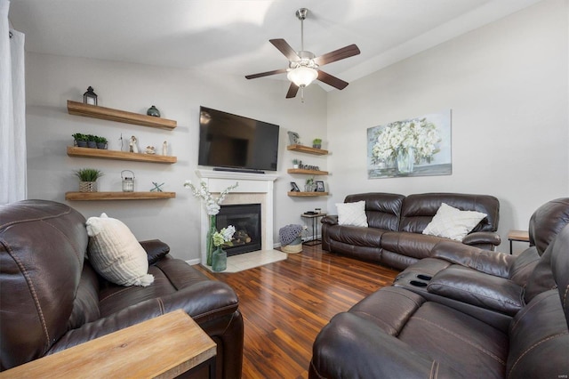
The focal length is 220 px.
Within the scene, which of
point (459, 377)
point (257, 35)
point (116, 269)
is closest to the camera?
point (459, 377)

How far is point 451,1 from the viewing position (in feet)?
8.39

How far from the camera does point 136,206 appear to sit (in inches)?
108

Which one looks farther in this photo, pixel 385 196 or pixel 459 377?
pixel 385 196

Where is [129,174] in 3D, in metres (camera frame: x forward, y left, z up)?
(2.70, 1.87, 0.18)

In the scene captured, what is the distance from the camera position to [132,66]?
2.71 meters

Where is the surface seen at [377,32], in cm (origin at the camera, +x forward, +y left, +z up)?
(300, -124, 209)

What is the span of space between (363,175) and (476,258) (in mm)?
2868

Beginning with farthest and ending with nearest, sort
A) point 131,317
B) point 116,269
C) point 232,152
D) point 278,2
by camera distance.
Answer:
point 232,152 → point 278,2 → point 116,269 → point 131,317

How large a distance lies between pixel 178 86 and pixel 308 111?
251 cm

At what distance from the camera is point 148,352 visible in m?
0.56

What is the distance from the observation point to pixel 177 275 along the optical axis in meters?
1.54

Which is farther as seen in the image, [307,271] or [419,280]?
[307,271]

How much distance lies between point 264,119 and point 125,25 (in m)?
2.21

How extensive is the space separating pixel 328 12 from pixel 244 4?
0.95 metres

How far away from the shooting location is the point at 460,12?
9.20 feet

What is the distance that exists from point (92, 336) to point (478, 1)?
14.4 feet

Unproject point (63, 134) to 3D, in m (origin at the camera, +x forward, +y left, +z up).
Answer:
(2.35, 2.31, 0.57)

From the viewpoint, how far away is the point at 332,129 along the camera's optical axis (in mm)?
4910

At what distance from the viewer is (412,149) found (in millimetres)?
3635

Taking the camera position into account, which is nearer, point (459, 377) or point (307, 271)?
point (459, 377)

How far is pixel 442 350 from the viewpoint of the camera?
823 mm

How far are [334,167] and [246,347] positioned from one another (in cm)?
390
